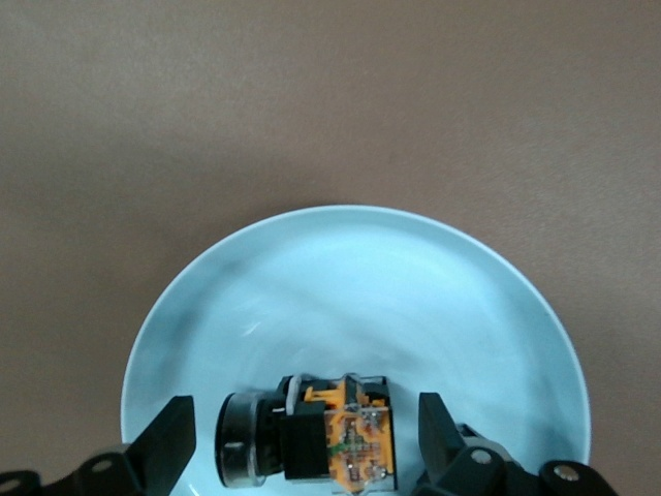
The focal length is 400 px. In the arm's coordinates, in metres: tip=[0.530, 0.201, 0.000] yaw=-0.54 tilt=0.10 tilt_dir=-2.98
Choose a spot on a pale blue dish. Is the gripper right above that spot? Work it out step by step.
Pale blue dish: at (362, 278)
Going straight down, the gripper lands at: (308, 404)
Error right in the picture ≈ 0.022 m
Error up in the picture ≈ 0.051 m
Picture right, in the arm's axes = (cos(yaw), sin(yaw)) = (cos(-0.54), sin(-0.54)) = (0.858, -0.514)
Picture up, in the arm's axes = (-sin(yaw), cos(yaw)) = (0.514, 0.858)
Move = error right * picture right + error up * picture up = 0.022 * (0.858, -0.514) + 0.051 * (0.514, 0.858) = (0.045, 0.032) m
Target = tip + move = (0.530, 0.201) + (0.045, 0.032) = (0.575, 0.233) m
Length of the move = sqrt(0.045^2 + 0.032^2) = 0.055 m
Lined up (within 0.02 m)? 0.055 >= 0.02, so no
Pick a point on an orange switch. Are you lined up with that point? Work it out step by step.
Orange switch: at (309, 442)
Going straight down, the gripper lands at: (308, 404)
Error right in the picture ≈ 0.002 m
Error up in the picture ≈ -0.006 m
Picture right, in the arm's axes = (cos(yaw), sin(yaw)) = (cos(-0.54), sin(-0.54)) = (0.858, -0.514)
Picture up, in the arm's axes = (-sin(yaw), cos(yaw)) = (0.514, 0.858)
Move = error right * picture right + error up * picture up = 0.002 * (0.858, -0.514) + (-0.006) * (0.514, 0.858) = (-0.001, -0.006) m
Target = tip + move = (0.530, 0.201) + (-0.001, -0.006) = (0.529, 0.195) m
Length of the move = sqrt((-0.001)^2 + (-0.006)^2) = 0.006 m
Lined up (within 0.02 m)? 0.006 < 0.02, so yes
